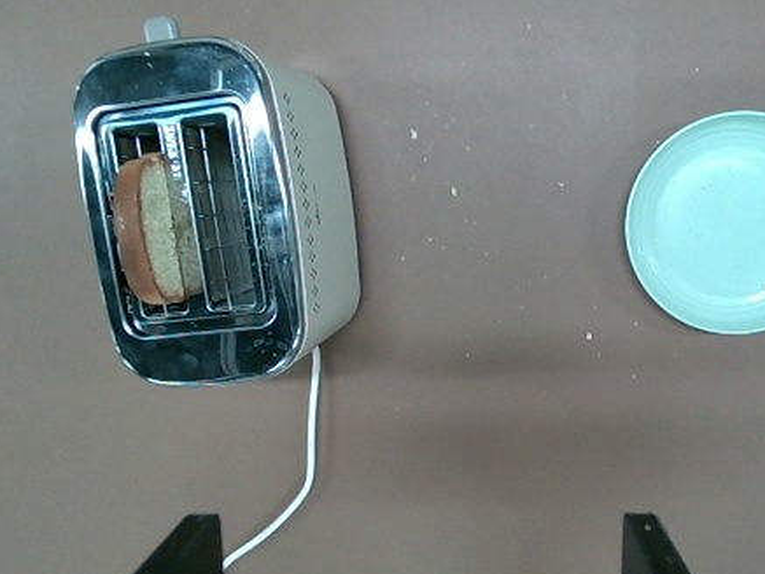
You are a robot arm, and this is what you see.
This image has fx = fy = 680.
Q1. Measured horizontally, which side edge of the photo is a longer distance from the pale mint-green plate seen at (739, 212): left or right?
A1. Left.

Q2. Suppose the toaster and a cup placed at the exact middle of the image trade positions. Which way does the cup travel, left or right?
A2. Left.

